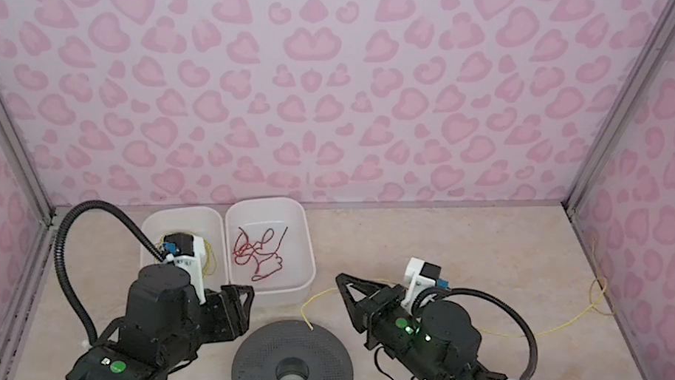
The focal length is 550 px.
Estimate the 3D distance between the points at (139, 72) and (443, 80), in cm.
56.5
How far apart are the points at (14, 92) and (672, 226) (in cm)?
122.0
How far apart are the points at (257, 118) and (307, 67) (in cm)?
14.2
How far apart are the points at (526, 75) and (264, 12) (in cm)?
49.6
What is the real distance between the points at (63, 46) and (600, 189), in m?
1.109
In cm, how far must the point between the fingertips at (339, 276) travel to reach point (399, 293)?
11.3
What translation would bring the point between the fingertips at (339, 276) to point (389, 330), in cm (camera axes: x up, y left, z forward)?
-6.7, -5.7, -8.6
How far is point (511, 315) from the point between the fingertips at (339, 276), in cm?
25.3
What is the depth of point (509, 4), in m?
0.929
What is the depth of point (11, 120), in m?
1.077
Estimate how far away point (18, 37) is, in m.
0.957
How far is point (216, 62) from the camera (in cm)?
100.1
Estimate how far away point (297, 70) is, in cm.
101.7
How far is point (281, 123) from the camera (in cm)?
110.9
